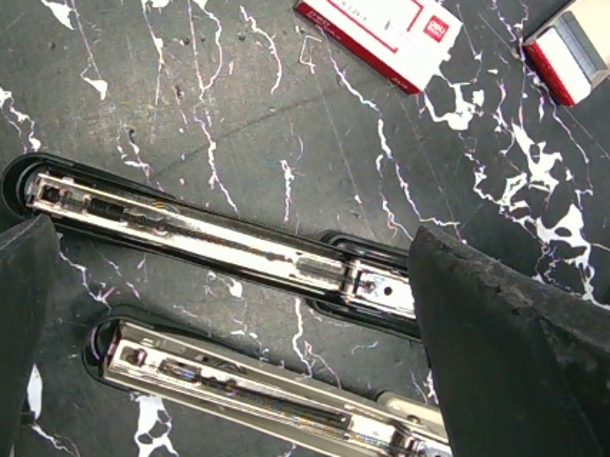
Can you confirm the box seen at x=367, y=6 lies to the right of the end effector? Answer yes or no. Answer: Yes.
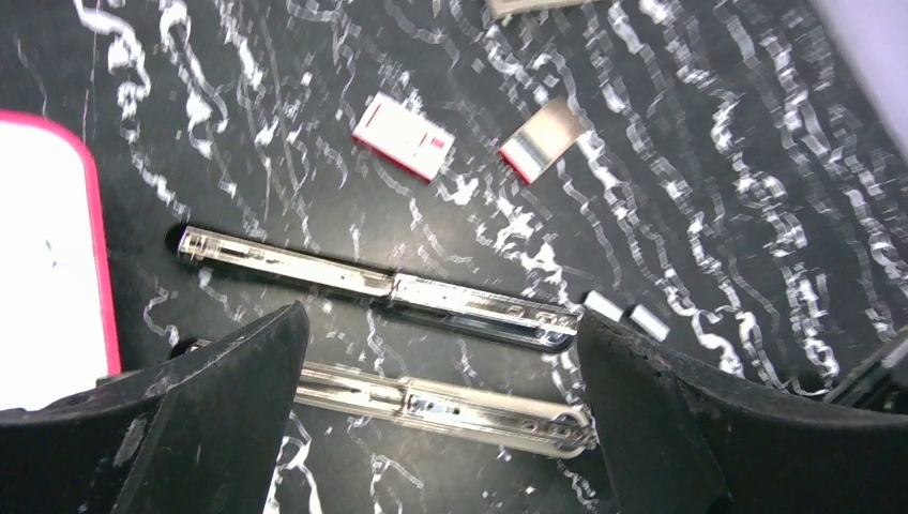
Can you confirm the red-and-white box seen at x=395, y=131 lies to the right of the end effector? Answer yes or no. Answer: No.
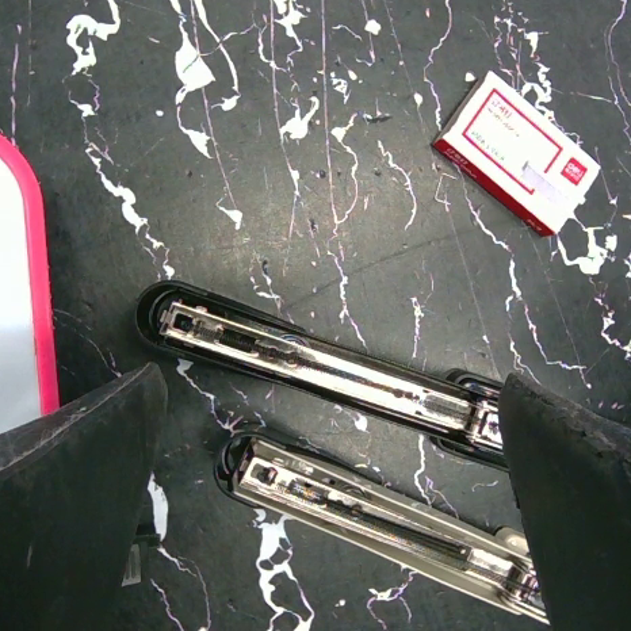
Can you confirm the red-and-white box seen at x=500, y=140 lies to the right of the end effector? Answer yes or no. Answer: Yes.
